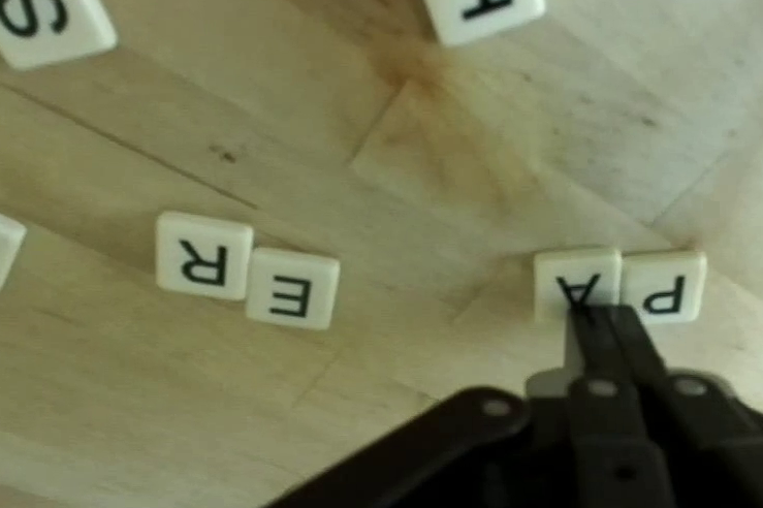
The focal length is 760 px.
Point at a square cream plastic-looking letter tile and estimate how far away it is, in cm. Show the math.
Position in the image: (576, 274)
Opposite edges: (535, 286), (619, 280)
Size in pixels = sqrt((619 - 535)**2 + (286 - 280)**2) = 84 px
Real size ~ 1.9 cm
Depth = focal length * real size / size in pixels = 760 * 1.9 / 84 = 17.2 cm
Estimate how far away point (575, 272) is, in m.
0.166
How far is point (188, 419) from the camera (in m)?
0.195
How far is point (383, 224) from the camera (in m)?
0.159
